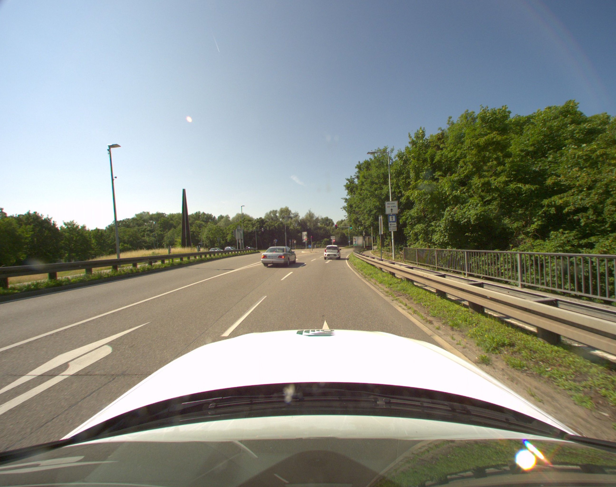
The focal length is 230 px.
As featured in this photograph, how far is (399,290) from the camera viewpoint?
695 cm

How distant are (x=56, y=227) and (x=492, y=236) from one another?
8967 cm

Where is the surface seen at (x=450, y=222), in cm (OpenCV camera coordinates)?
(650, -92, 1082)

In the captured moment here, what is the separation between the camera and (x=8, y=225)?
46.2 metres

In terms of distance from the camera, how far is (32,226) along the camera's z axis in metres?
57.3

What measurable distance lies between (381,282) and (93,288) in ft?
34.9

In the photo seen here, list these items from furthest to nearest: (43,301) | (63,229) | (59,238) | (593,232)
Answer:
(63,229), (59,238), (593,232), (43,301)

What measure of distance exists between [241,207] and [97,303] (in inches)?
1429

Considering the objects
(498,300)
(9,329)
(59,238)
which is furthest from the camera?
(59,238)

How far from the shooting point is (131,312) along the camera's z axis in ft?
17.8

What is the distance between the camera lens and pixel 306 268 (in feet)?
50.0

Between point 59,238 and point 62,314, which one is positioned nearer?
point 62,314

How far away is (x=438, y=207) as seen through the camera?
11806 mm

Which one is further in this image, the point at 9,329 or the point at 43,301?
the point at 43,301

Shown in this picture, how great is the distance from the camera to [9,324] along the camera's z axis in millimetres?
4558

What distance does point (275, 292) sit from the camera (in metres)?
7.54

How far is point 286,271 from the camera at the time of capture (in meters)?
13.9

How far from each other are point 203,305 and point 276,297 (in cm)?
201

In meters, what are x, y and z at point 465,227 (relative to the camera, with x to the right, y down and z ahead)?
(7.57, -0.72, 11.37)

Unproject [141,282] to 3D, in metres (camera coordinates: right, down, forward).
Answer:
(-7.30, 1.69, 9.85)

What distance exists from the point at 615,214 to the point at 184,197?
48.9 m

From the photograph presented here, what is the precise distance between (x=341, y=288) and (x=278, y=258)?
295 inches

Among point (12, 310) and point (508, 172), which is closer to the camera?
point (12, 310)
